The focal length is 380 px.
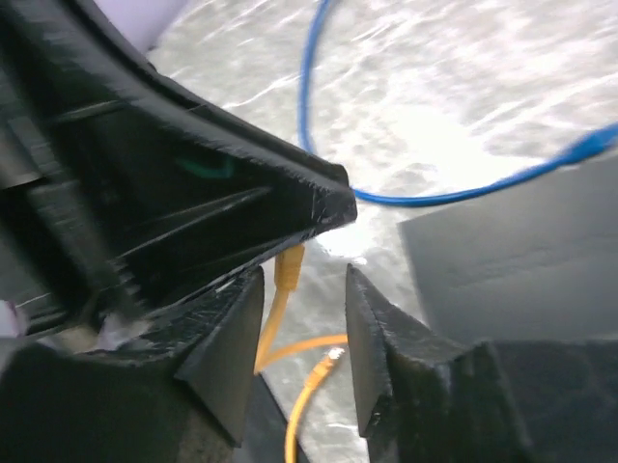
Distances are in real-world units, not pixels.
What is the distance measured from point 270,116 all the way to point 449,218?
0.670 ft

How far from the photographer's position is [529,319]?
0.231 m

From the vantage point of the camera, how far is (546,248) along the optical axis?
0.233 metres

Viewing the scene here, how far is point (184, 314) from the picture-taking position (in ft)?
0.314

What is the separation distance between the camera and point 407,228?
0.894 feet

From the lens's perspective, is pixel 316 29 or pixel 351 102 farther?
pixel 316 29

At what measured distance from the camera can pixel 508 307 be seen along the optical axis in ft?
0.778

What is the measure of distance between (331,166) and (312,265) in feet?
0.613

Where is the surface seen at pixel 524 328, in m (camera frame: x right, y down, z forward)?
(0.128, 0.061, 0.232)

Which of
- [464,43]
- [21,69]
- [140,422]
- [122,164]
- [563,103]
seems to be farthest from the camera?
[464,43]

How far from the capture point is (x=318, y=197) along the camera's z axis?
0.132m

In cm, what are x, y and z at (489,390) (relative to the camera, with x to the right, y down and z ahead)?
(1.4, 1.3, 3.1)

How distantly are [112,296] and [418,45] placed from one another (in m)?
0.306

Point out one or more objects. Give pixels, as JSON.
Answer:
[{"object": "yellow cable", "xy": [306, 394]}]

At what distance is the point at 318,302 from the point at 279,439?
0.384 ft

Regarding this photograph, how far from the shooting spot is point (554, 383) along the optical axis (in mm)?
32

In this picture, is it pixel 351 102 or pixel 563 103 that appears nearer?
pixel 563 103

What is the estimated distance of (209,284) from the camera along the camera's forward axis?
124 mm
